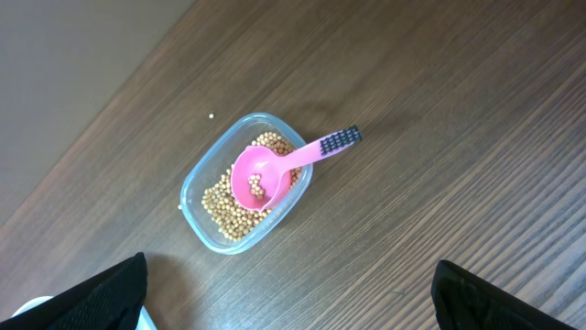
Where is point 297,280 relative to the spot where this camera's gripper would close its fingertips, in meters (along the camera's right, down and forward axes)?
(0.009, 0.107, 0.267)

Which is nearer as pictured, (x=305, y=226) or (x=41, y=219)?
(x=305, y=226)

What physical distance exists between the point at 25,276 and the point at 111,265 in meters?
0.20

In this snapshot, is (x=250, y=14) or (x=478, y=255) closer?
(x=478, y=255)

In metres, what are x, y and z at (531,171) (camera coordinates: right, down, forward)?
(0.253, 0.008, 0.308)

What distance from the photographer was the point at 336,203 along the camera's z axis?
14.44 inches

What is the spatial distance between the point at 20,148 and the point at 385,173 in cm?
58.3

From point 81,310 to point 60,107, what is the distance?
1.829ft

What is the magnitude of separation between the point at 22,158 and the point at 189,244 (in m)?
0.35

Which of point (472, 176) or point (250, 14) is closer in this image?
point (472, 176)

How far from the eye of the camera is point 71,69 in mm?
463

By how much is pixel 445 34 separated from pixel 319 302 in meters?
0.36

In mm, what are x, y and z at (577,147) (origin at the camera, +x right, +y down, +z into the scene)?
(293, -18, 300)

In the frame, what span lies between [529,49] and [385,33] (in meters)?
0.16

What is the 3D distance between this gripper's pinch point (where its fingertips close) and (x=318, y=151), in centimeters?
21.3

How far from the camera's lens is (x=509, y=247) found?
300 mm

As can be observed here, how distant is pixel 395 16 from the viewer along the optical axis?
395 mm

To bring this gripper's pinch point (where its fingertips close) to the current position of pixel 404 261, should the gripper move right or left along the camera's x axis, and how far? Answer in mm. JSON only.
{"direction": "right", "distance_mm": 127}

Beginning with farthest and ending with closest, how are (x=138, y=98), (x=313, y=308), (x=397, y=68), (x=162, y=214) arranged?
(x=138, y=98), (x=162, y=214), (x=397, y=68), (x=313, y=308)

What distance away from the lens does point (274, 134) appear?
1.214ft

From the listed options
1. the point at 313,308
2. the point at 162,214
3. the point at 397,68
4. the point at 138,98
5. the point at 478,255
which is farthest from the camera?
the point at 138,98

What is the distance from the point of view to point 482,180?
1.052 ft

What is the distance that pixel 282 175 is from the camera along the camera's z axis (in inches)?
12.61

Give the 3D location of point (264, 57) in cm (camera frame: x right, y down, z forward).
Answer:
(-3.9, -16.2, 44.9)

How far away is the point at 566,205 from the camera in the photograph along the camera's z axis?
11.51 inches

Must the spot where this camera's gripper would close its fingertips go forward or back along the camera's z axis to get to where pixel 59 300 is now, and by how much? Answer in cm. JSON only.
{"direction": "back", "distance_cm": 3.1}

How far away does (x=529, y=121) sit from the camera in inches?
12.51
